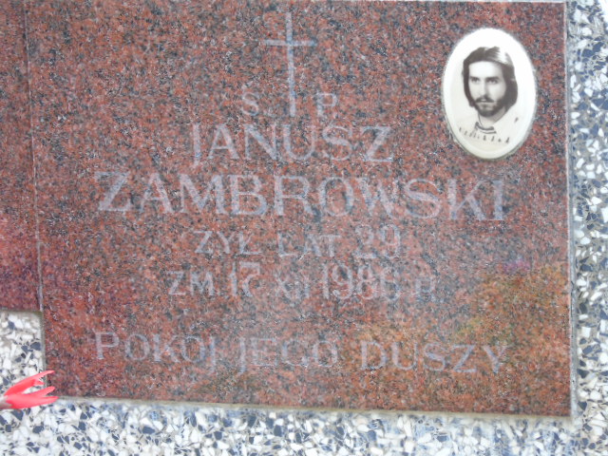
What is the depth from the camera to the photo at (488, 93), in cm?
303.4
